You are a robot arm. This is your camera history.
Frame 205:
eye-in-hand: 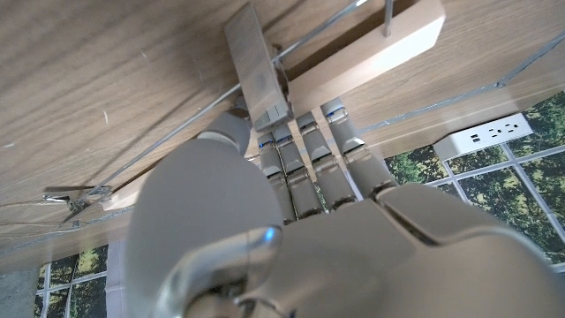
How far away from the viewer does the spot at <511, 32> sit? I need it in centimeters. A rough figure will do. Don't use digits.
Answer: thirteen centimetres
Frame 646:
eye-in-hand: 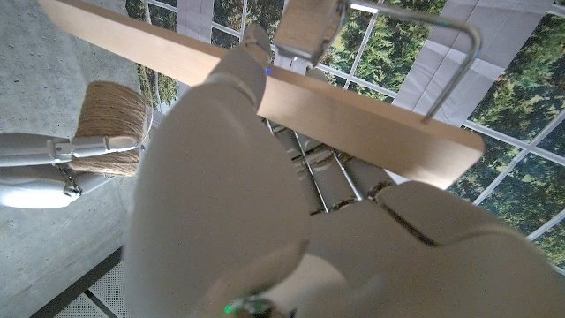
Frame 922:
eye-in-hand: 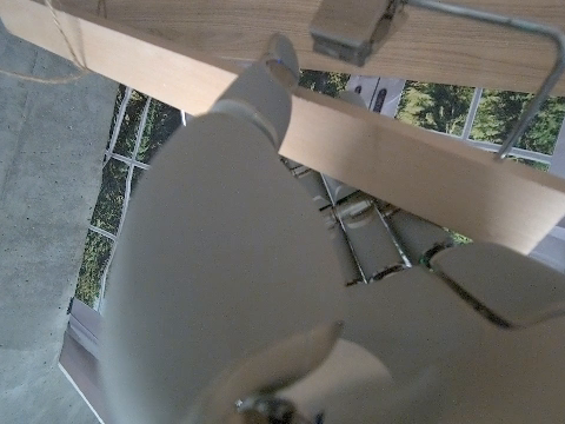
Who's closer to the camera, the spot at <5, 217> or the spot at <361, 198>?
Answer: the spot at <361, 198>
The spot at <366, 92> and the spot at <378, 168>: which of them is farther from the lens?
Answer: the spot at <366, 92>
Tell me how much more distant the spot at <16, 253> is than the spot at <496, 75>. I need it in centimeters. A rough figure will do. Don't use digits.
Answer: thirty-seven centimetres
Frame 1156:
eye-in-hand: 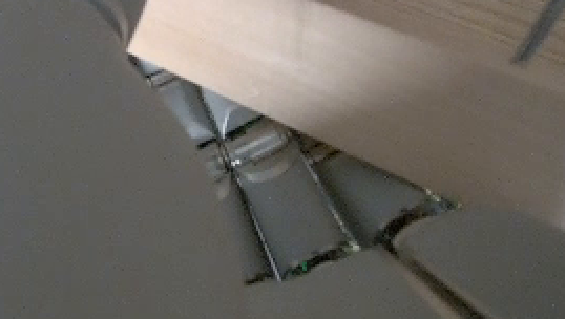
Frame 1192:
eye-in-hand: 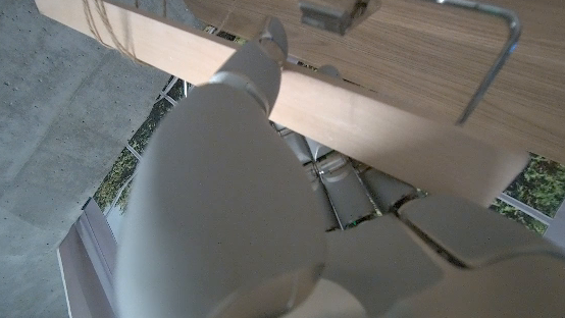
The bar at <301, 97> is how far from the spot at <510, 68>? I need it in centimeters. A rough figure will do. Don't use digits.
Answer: thirty-three centimetres
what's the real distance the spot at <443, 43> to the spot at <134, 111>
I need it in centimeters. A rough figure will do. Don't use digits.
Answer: ninety-one centimetres
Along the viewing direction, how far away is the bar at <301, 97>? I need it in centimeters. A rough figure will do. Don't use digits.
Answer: thirteen centimetres
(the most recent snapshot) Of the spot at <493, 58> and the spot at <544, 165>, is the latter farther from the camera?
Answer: yes
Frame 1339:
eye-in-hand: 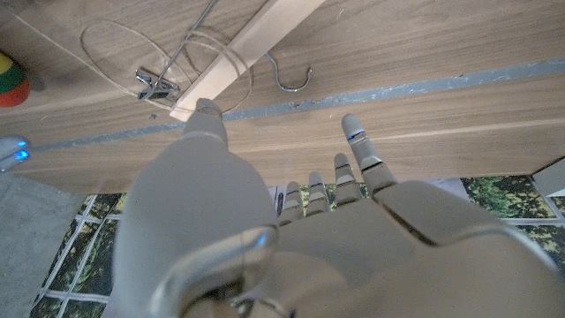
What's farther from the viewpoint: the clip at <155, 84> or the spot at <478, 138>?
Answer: the spot at <478, 138>
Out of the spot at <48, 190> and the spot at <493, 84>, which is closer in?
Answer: the spot at <493, 84>
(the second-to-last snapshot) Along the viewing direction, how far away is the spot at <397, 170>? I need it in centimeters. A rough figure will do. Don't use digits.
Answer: twelve centimetres
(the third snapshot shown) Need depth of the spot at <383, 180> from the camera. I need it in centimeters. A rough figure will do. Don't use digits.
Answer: twelve centimetres
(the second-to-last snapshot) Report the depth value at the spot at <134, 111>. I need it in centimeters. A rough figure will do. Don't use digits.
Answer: eighty-three centimetres
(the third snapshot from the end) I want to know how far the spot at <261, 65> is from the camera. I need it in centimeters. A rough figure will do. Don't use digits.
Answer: thirteen centimetres
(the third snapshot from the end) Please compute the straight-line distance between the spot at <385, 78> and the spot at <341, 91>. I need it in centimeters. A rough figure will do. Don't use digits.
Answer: one centimetre
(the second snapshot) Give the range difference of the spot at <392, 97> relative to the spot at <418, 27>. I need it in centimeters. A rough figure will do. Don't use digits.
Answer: seven centimetres
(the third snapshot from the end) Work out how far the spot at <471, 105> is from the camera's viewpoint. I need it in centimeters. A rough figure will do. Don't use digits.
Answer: twelve centimetres
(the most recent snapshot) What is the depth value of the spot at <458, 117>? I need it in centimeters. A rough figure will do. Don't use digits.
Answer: twenty-nine centimetres
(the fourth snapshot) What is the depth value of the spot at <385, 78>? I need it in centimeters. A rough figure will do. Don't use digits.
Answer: twelve centimetres
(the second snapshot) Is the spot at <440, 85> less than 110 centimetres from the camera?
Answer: yes
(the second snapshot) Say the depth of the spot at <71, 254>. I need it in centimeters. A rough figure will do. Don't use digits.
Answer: one hundred one centimetres
